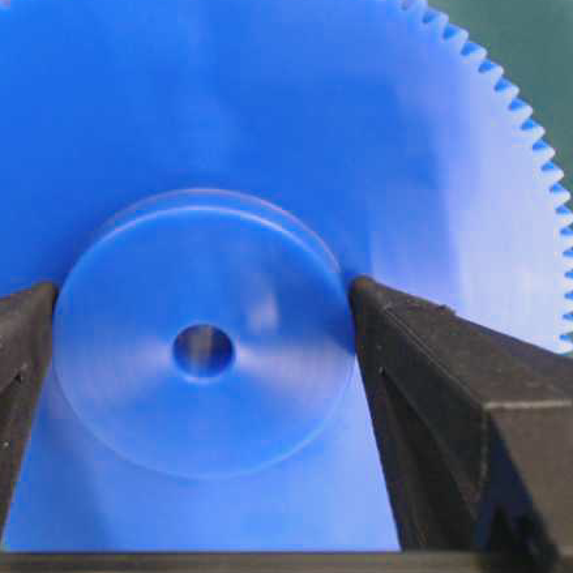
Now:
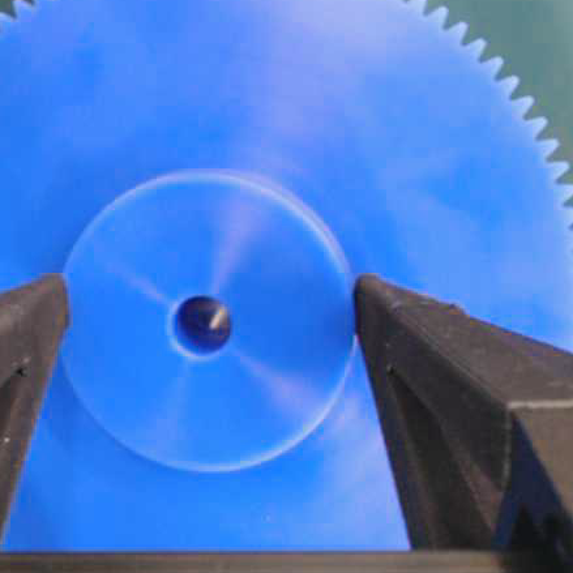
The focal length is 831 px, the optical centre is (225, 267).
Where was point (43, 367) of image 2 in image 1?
moved
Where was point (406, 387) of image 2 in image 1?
on the gripper
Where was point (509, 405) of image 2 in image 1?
on the gripper
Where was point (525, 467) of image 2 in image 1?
on the gripper
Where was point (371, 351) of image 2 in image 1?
on the gripper
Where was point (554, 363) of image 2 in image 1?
on the gripper
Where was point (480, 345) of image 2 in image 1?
on the gripper
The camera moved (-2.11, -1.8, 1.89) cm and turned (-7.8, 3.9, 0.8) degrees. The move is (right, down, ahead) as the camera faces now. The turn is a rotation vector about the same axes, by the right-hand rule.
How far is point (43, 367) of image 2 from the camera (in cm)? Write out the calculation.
In image 1: it moved, so can't triangulate
Estimated depth ≈ 16.1 cm
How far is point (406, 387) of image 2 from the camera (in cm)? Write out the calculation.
In image 1: it moves with the camera, so can't triangulate
Estimated depth ≈ 13.7 cm
